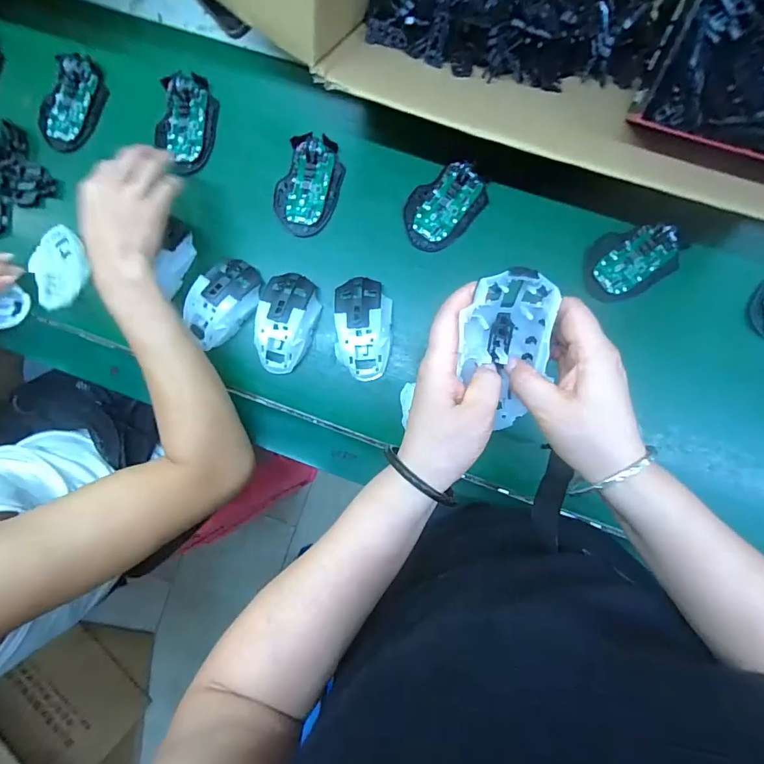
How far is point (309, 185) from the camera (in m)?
0.513
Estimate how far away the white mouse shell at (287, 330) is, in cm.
51.8
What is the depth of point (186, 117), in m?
0.527
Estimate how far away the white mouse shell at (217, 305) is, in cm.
52.2
